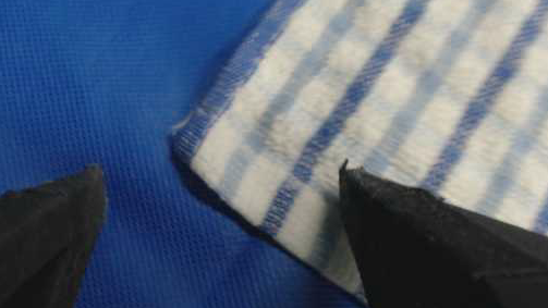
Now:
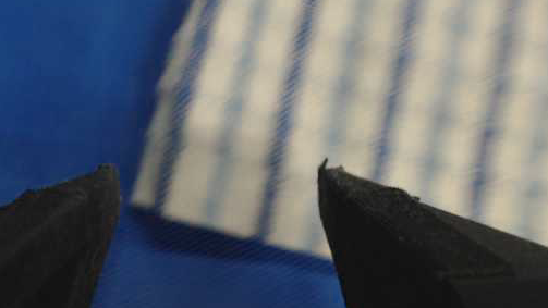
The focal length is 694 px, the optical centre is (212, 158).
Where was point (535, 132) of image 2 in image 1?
out of view
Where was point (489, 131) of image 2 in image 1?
out of view
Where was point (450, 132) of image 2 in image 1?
out of view
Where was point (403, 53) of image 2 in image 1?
out of view
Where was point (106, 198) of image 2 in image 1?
on the gripper
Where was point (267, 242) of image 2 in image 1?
moved
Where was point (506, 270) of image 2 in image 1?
on the gripper
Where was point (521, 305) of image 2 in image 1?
on the gripper
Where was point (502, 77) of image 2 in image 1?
out of view
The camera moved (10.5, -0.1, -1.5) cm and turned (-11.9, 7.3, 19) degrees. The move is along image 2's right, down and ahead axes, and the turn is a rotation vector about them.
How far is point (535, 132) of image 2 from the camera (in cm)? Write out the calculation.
In image 1: out of view, so can't triangulate
Estimated depth ≈ 17.8 cm
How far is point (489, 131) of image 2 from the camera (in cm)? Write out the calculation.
In image 1: out of view, so can't triangulate
Estimated depth ≈ 17.7 cm
